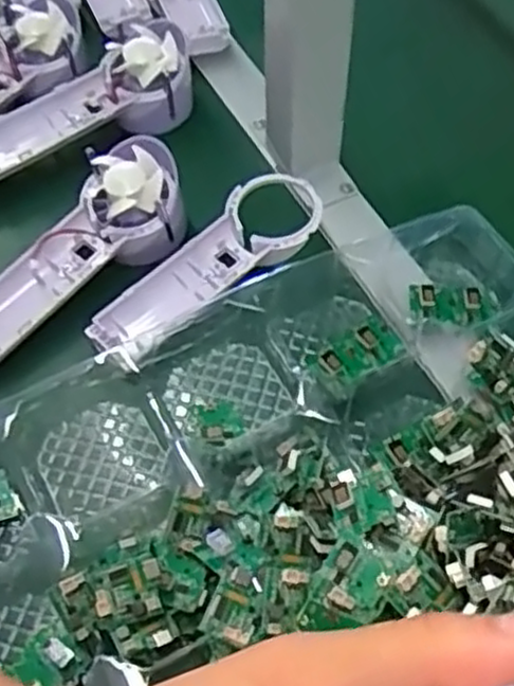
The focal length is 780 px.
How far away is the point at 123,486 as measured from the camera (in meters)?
0.416

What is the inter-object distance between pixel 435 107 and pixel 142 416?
0.440 meters

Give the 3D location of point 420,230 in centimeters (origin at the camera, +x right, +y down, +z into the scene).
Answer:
(10.3, -6.9, 49.7)

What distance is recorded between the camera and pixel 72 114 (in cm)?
56.4

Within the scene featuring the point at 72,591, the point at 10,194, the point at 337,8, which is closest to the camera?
the point at 72,591

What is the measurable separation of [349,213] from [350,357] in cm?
14.4

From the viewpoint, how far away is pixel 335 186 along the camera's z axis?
1.812ft

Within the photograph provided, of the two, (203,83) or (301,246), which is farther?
(203,83)

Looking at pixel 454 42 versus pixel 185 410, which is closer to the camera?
pixel 185 410

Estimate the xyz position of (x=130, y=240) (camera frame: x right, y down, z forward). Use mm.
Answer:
(-78, -62, 497)

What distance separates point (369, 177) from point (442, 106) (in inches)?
3.53

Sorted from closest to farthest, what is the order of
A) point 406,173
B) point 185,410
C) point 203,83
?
point 185,410, point 203,83, point 406,173

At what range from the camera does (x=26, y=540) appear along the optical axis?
15.81 inches

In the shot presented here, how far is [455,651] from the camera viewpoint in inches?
5.87

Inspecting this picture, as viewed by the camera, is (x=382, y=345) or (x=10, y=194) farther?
(x=10, y=194)

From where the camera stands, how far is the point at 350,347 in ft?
1.496

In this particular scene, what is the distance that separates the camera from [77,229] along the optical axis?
49.9 cm

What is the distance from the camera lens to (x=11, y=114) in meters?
0.560

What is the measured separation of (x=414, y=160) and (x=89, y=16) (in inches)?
12.43

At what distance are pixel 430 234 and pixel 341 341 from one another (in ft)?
0.340

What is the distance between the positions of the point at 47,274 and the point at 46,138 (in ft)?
0.413

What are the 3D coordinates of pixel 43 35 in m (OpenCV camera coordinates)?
(-0.151, -0.215, 0.582)

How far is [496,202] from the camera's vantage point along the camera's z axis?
0.812 metres
